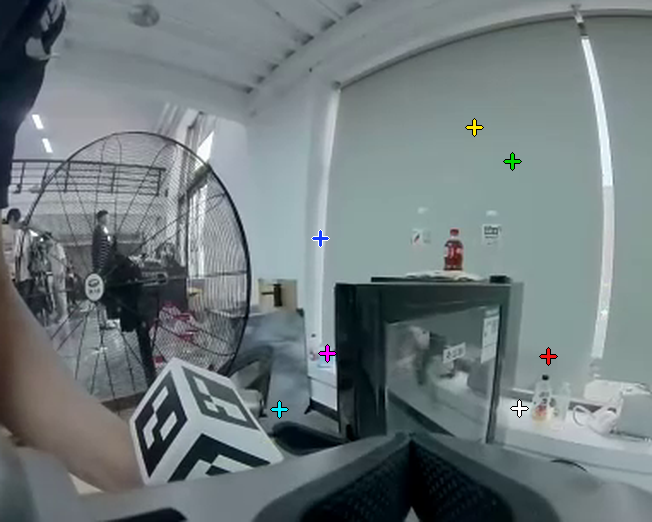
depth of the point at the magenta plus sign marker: 186 cm
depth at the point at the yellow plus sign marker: 120 cm
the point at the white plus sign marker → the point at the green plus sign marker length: 125 cm
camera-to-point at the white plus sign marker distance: 87 cm
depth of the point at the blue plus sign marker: 199 cm
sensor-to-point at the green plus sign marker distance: 104 cm
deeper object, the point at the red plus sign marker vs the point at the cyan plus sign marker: the point at the cyan plus sign marker
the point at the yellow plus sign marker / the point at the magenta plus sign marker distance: 174 cm
